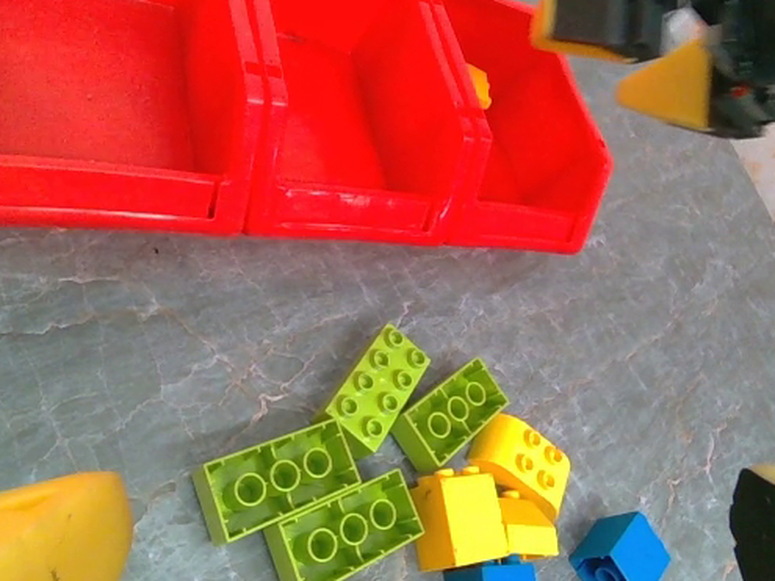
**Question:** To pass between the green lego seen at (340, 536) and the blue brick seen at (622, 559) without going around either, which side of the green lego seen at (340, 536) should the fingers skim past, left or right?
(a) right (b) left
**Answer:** (a) right

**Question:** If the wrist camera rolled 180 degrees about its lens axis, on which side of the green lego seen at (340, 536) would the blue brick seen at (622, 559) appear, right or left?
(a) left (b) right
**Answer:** (a) left

